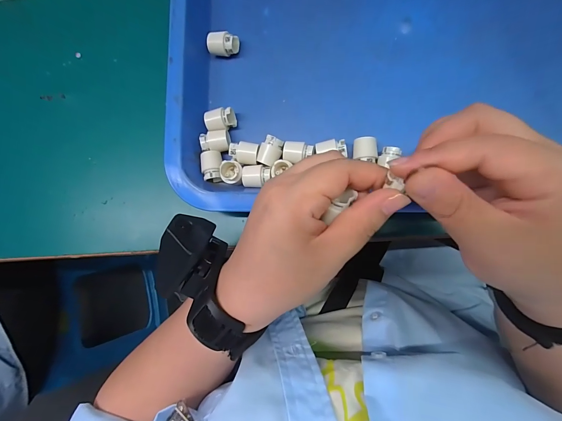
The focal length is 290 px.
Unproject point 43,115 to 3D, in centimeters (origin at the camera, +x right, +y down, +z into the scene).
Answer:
(-38.3, -15.4, 47.1)

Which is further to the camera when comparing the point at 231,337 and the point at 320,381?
the point at 320,381

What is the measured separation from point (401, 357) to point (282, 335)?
96mm

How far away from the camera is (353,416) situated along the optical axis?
18.6 cm

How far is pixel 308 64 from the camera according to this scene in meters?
0.294

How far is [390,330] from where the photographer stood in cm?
26.2

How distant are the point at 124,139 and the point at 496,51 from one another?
61.5 cm

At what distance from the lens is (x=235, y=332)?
0.599 ft

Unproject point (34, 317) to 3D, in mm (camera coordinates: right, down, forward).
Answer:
(-432, 188, 512)

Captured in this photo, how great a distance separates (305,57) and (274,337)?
269 mm

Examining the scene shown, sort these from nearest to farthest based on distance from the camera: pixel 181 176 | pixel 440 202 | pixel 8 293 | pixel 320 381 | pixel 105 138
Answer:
pixel 440 202, pixel 320 381, pixel 181 176, pixel 8 293, pixel 105 138

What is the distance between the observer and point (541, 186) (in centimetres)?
13.0

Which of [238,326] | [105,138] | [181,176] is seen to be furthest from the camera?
[105,138]

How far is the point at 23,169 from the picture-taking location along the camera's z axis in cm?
45.2

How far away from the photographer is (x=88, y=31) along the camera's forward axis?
48.7 centimetres

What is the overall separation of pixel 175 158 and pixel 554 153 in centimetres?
25.6

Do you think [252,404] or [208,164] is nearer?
[252,404]

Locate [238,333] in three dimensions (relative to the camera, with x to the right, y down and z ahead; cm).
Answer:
(-2.6, 7.7, 18.3)

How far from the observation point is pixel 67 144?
0.512 m

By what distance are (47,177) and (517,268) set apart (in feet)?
2.030

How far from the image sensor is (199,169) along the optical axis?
0.280 m

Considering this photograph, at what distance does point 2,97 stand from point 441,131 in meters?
0.564
